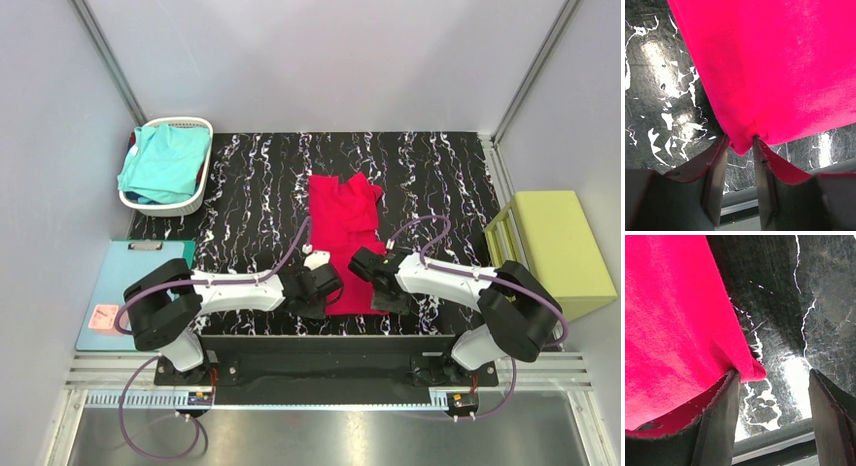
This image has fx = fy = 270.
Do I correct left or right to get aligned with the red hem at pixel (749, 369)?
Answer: left
